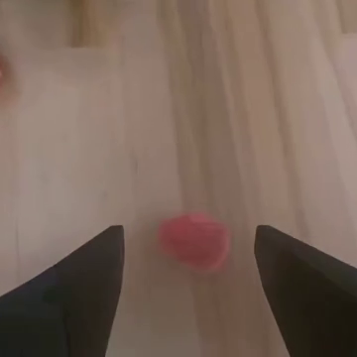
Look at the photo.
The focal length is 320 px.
Give the true size of the small pink toy fruit at (x=193, y=241) along its longest axis. Answer: 1.1 inches
Please work out how wide the small pink toy fruit at (x=193, y=241) is. Answer: 0.8 inches
